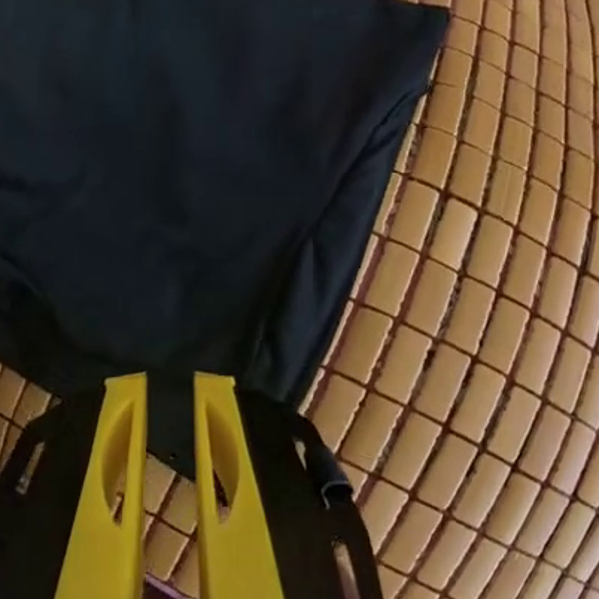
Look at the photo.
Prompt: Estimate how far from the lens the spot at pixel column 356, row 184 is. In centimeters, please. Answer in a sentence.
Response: The spot at pixel column 356, row 184 is at a depth of 23.3 centimeters.

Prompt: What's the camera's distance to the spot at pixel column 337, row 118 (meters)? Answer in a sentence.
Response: The distance from the camera to the spot at pixel column 337, row 118 is 0.249 meters.

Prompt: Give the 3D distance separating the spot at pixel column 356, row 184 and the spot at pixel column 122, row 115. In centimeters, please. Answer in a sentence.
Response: The actual distance between the spot at pixel column 356, row 184 and the spot at pixel column 122, row 115 is close to 16.1 centimeters.

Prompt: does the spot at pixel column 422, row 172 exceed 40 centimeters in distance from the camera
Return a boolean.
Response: False

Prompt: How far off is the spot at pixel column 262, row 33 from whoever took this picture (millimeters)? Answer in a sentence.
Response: Looking through the camera, the spot at pixel column 262, row 33 is about 271 millimeters away.

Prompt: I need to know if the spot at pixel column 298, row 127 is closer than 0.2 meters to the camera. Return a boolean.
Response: False

